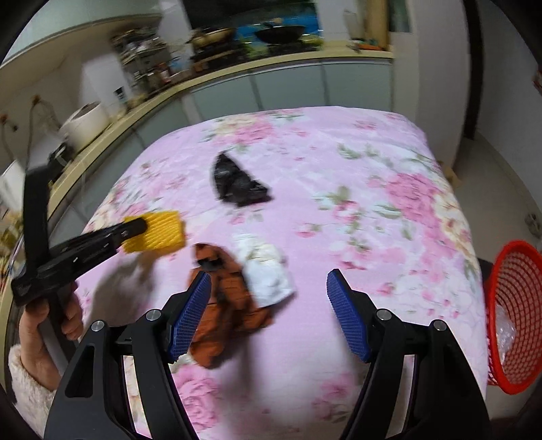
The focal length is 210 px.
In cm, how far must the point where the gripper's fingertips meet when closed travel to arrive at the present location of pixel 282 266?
4.1

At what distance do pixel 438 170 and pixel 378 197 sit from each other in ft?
0.405

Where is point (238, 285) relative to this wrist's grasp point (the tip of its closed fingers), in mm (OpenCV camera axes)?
(-23, 8, 13)

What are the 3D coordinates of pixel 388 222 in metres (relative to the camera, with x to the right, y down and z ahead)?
(0.119, 0.000, 0.185)

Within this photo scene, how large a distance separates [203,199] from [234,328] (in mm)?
190

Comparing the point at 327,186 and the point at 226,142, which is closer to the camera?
the point at 327,186

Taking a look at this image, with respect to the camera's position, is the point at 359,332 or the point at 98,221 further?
the point at 98,221

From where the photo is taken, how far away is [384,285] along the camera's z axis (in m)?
0.149

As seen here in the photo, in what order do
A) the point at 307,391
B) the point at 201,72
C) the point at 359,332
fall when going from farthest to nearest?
1. the point at 201,72
2. the point at 307,391
3. the point at 359,332

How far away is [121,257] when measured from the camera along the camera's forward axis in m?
0.246

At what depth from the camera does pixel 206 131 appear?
1.409ft

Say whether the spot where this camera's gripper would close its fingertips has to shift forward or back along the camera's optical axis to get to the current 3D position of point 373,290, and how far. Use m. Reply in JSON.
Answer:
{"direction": "forward", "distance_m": 0.020}

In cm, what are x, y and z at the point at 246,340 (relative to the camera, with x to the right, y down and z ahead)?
(-1.8, 9.6, 14.8)

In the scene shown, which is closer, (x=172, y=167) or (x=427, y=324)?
(x=427, y=324)

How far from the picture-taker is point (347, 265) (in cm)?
17.0

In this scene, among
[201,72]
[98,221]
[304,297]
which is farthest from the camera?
[201,72]

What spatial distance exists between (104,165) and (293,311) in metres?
0.780

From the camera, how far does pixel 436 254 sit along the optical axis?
0.146m

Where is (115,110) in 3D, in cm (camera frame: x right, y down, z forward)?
(-89.6, -65.4, 83.7)

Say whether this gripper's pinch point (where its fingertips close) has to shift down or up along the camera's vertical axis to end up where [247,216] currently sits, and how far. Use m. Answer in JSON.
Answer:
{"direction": "up", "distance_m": 0.043}

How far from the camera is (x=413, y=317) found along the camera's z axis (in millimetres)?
122

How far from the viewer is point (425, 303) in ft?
0.410

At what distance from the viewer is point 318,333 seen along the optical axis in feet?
0.459

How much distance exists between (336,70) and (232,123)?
2.560ft

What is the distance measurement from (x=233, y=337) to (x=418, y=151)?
342 millimetres

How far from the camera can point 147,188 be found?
1.130 feet

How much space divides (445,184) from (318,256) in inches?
7.89
